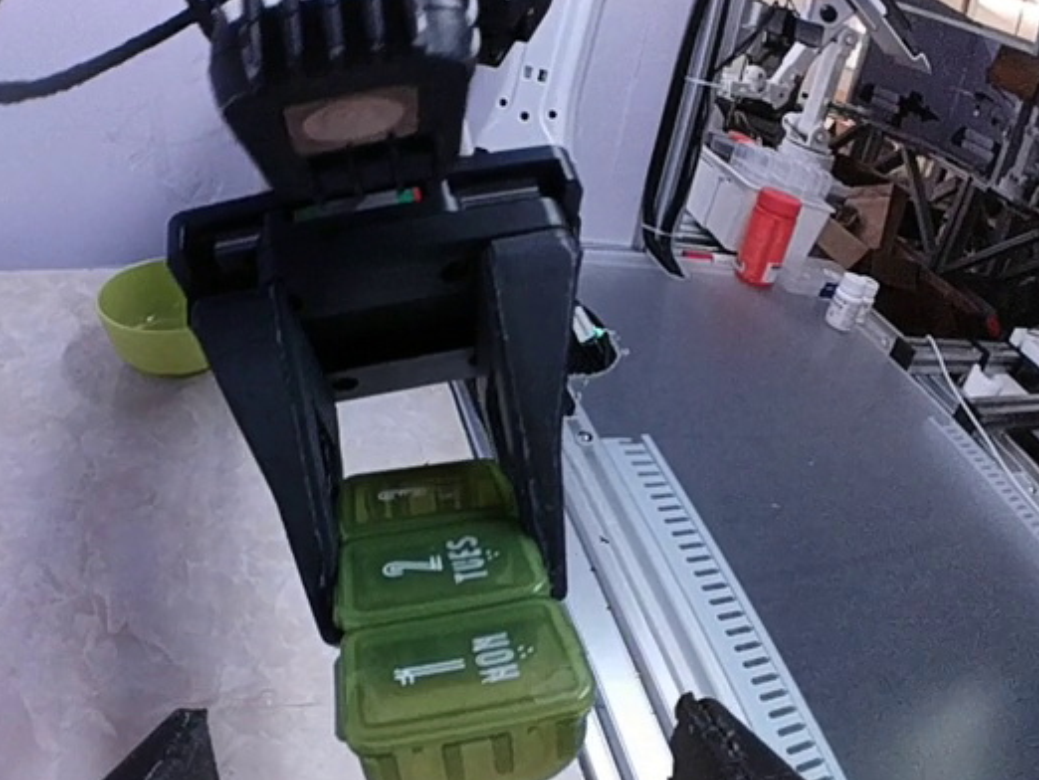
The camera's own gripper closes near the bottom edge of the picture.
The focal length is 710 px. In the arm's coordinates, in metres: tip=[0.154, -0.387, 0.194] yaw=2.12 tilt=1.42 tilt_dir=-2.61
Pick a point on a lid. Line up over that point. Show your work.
Lid: pixel (454, 677)
Where the gripper would land: (440, 757)
Gap right in the image ≈ 0.002 m
Gap up in the image ≈ 0.013 m
Image right, in the arm's axes = (cos(yaw), sin(yaw)) = (cos(2.12), sin(2.12)) = (-0.522, 0.853)
Image up, in the arm's axes = (-sin(yaw), cos(yaw)) = (-0.853, -0.522)
Move = gap right × image right + gap up × image up = 0.002 × (-0.522, 0.853) + 0.013 × (-0.853, -0.522) = (-0.012, -0.005) m
Target = tip + move = (0.154, -0.387) + (-0.012, -0.005) = (0.142, -0.392) m
Length of the move = √((-0.012)² + (-0.005)²) = 0.013 m
Lined up before the move (within 0.02 m)? 0.013 < 0.02, so yes
